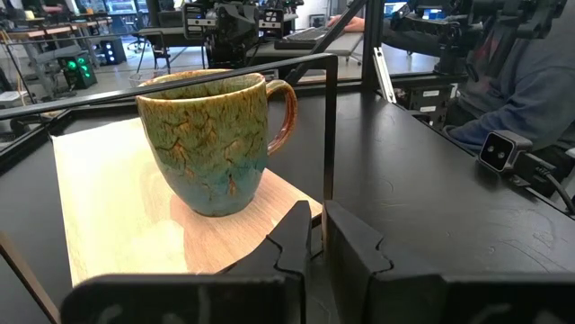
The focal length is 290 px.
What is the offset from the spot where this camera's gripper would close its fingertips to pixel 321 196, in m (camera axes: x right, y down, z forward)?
(0.030, 0.021, 0.265)

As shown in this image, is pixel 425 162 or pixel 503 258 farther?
pixel 425 162

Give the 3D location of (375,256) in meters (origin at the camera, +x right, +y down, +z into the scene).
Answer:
(0.019, 0.020, 0.064)

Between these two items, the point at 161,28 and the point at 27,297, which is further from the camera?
the point at 161,28

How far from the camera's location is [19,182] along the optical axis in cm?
44.7

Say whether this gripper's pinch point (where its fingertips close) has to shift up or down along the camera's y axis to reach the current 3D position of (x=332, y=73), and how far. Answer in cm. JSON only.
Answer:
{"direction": "up", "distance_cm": 8.6}

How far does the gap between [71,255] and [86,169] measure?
0.162m

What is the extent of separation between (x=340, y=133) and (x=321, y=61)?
34.6 centimetres

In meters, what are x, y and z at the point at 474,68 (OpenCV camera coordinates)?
(0.505, -0.262, 0.788)

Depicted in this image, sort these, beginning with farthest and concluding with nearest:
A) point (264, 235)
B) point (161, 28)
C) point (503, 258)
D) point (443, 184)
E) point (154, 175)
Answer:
point (161, 28), point (443, 184), point (154, 175), point (503, 258), point (264, 235)

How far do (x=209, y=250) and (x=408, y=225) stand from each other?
0.704 feet

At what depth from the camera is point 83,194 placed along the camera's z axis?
0.313 metres

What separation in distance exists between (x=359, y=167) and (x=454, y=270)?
199mm

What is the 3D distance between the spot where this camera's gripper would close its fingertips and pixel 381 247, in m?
0.042

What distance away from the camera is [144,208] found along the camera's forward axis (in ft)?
0.942

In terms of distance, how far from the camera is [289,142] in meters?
0.524

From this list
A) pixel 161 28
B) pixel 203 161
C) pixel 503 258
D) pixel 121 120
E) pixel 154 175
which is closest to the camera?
pixel 203 161

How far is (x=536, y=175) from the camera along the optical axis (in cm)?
35.8

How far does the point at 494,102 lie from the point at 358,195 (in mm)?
621

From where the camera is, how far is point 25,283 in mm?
141

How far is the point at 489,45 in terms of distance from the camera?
741mm

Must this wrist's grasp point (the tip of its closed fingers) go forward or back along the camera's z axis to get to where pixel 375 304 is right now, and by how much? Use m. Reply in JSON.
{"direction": "back", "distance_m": 0.051}

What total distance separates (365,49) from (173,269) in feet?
2.265

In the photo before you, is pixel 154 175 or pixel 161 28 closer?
pixel 154 175

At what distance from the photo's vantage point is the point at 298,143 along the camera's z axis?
518mm

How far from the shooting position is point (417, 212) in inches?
13.35

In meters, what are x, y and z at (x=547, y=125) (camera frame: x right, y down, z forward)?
(0.584, -0.089, 0.653)
